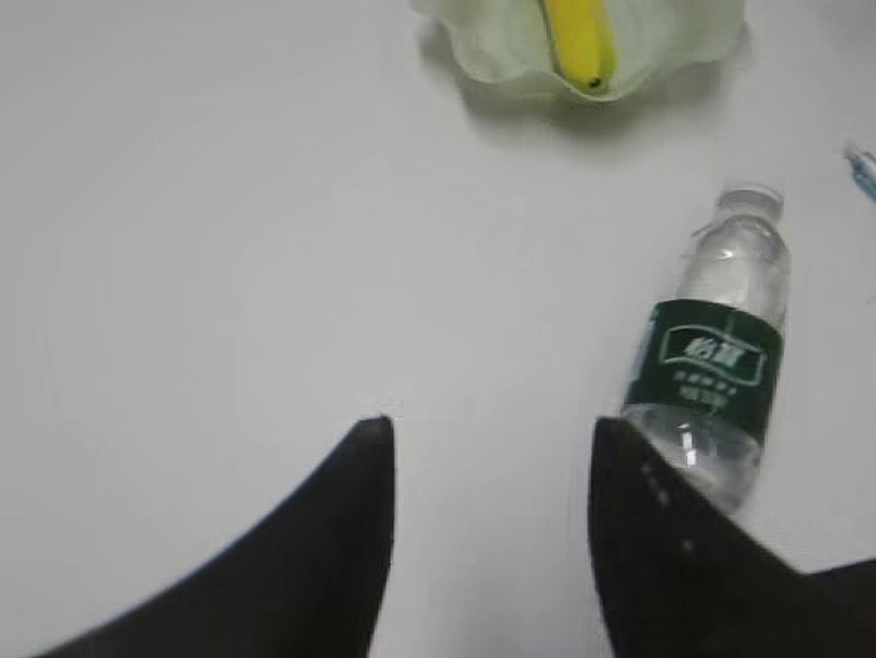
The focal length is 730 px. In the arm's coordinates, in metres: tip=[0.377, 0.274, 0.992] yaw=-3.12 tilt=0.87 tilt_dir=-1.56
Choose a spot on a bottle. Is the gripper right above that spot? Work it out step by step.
Bottle: at (710, 363)
Spot straight below the gripper: (471, 607)
Gap right in the picture ~ 0.100 m
Gap up in the picture ~ 0.092 m
Picture right, in the arm's axes = (cos(yaw), sin(yaw)) = (cos(-3.12), sin(-3.12)) = (-1.000, -0.022)
Picture up, in the arm's axes = (-sin(yaw), cos(yaw)) = (0.022, -1.000)
Move = gap right * picture right + gap up * picture up = 0.100 * (-1.000, -0.022) + 0.092 * (0.022, -1.000) = (-0.098, -0.094) m
Goal = tip + move = (0.377, 0.274) + (-0.098, -0.094) = (0.279, 0.180) m
Length of the move = sqrt((-0.098)**2 + (-0.094)**2) = 0.136 m
Lined up (within 0.02 m)? 0.136 >= 0.02, so no
